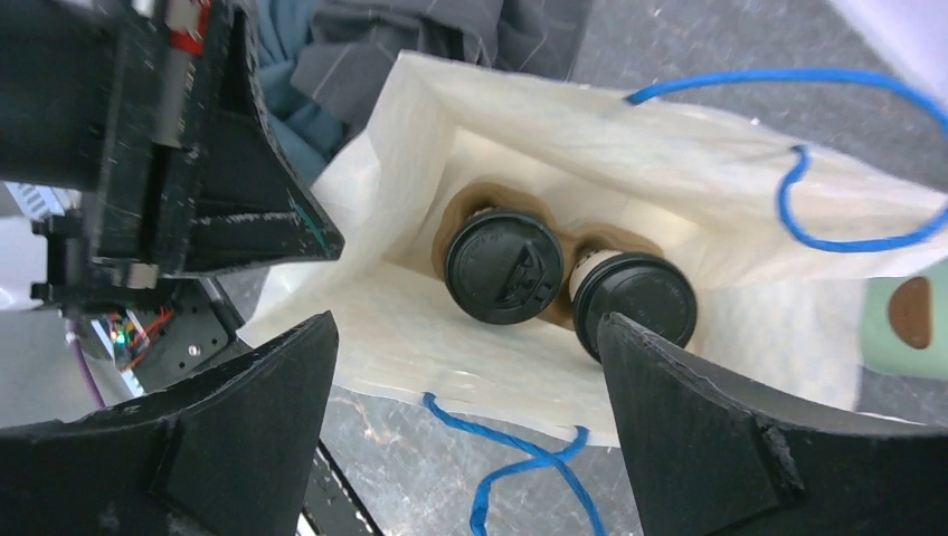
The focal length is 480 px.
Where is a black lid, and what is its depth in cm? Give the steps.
Pixel: (504, 254)
Edge pixels: (445, 267), (562, 267)
Span in the image = 562 - 445 = 117 px
Actual span ≈ 8.4 cm
Distance = focal length · actual span / span in the image = 480 · 8.4 / 117 = 34.5 cm
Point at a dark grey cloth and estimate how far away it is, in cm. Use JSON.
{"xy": [518, 36], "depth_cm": 47.8}
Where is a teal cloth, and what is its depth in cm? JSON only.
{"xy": [307, 128], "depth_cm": 47.5}
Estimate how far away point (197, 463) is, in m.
0.074
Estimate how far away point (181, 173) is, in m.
0.154
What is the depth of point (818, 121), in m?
0.496
